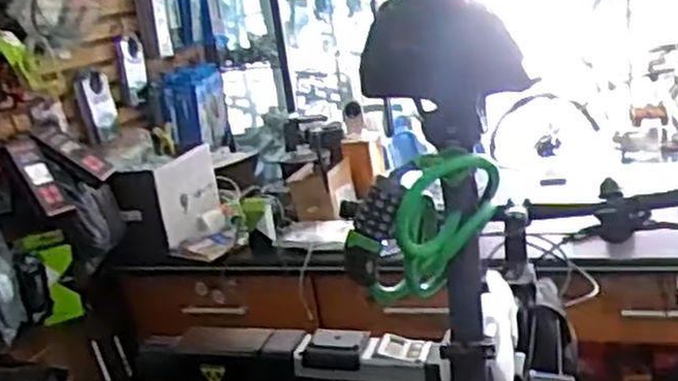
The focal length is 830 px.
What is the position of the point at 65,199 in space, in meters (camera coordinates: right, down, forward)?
(-0.793, 0.029, 2.496)

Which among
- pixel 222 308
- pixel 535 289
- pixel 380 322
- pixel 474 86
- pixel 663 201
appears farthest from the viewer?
pixel 222 308

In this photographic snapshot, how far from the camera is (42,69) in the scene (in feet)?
8.38

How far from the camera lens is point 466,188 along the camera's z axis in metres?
0.73

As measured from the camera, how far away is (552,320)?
3.787ft

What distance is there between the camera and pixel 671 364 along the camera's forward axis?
2.20 metres

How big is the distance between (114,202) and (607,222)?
1.67 m

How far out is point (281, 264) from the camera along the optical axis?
2.43m

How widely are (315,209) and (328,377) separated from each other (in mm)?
1704

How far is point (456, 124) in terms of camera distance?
2.371 feet

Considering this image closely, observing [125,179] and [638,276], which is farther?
[125,179]

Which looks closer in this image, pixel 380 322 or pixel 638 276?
pixel 638 276

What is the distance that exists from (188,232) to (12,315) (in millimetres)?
606

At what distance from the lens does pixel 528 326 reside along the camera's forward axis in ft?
3.75

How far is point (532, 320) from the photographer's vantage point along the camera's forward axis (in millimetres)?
1147

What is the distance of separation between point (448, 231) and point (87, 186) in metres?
2.01

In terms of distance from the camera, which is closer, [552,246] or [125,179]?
[552,246]

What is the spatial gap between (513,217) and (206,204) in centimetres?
160.8

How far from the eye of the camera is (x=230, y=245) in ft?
8.28

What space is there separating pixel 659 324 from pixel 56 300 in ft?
5.48

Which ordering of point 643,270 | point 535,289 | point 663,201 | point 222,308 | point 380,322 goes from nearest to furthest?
point 535,289
point 663,201
point 643,270
point 380,322
point 222,308

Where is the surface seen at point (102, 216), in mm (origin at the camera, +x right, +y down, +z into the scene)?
(-724, 82, 2623)

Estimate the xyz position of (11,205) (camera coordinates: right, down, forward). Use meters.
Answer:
(-0.928, 0.047, 2.452)
